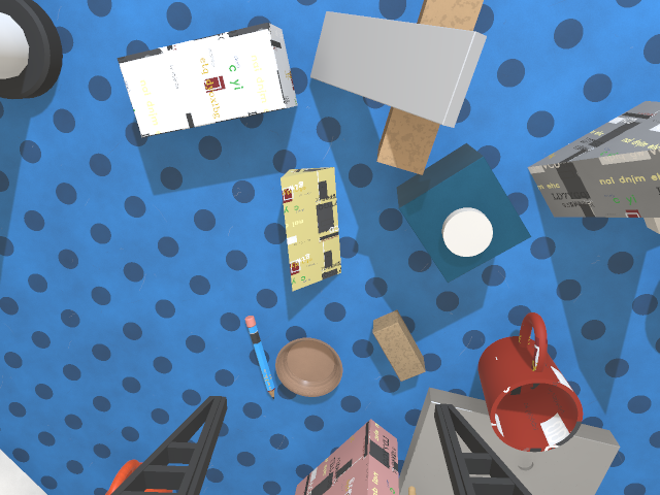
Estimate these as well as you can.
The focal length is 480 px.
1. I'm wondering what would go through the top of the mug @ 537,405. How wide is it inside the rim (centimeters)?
6.8
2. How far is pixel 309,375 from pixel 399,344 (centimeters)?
11.1
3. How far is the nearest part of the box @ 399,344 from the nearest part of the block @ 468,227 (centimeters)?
7.3
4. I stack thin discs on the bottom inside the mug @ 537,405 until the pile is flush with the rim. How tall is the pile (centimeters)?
7.3
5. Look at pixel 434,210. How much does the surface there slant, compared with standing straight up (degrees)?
90
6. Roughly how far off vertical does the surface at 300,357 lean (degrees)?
90
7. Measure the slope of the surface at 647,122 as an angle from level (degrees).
90
